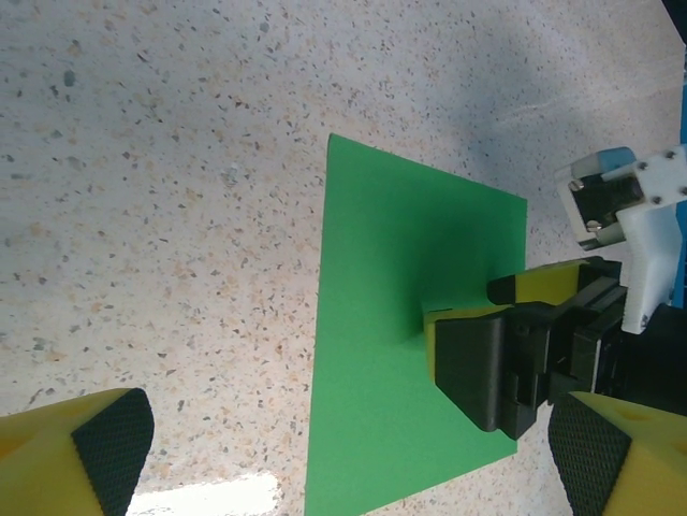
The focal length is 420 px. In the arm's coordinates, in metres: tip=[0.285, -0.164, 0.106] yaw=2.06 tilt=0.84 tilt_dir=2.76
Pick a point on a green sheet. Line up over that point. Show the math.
Green sheet: at (415, 235)
Spot straight below the gripper: (193, 347)
Error right in the image ≈ 0.131 m
Error up in the image ≈ 0.051 m
Image right, in the arm's axes = (cos(yaw), sin(yaw)) = (cos(2.06), sin(2.06)) = (-0.470, 0.883)
Image up, in the arm's axes = (-sin(yaw), cos(yaw)) = (-0.883, -0.470)
Move = error right * image right + error up * image up = 0.131 * (-0.470, 0.883) + 0.051 * (-0.883, -0.470) = (-0.107, 0.092) m
New position = tip + move = (0.285, -0.164) + (-0.107, 0.092) = (0.178, -0.072) m
Length of the move = sqrt((-0.107)^2 + 0.092^2) = 0.141 m
Lined up before moving (within 0.02 m)? 0.141 >= 0.02, so no
